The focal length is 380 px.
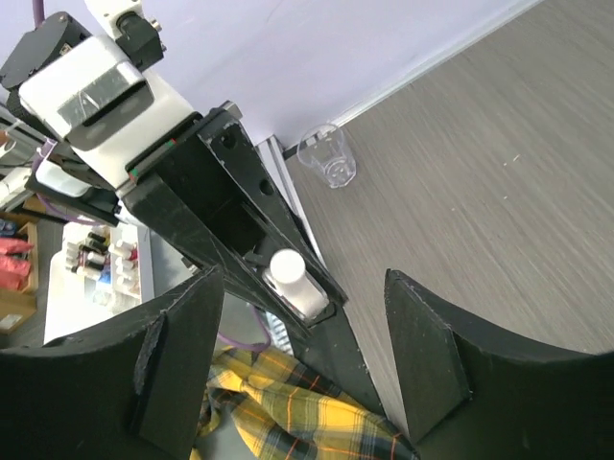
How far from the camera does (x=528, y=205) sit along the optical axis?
52.1cm

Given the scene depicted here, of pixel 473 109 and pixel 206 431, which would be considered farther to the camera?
pixel 473 109

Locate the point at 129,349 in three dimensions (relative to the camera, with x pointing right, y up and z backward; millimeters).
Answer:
(-34, -23, -72)

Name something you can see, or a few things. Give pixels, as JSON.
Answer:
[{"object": "clear plastic cup", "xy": [328, 158]}]

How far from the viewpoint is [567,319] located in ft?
1.48

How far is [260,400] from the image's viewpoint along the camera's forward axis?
0.50m

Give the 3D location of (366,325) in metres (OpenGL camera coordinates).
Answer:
(0.086, -0.142, -0.555)

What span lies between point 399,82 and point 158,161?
628 mm

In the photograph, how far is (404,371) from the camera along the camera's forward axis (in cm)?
11.5

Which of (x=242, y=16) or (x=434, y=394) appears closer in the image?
(x=434, y=394)

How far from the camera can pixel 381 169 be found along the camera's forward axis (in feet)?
2.13

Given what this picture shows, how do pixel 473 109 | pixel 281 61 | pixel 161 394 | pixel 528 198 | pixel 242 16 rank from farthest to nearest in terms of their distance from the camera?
pixel 281 61 > pixel 473 109 > pixel 242 16 > pixel 528 198 > pixel 161 394

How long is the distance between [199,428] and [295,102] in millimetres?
598

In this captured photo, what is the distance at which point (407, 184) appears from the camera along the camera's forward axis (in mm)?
617

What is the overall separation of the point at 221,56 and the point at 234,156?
501mm

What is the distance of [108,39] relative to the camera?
14.8 centimetres

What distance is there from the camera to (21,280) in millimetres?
2361

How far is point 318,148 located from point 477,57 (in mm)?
319
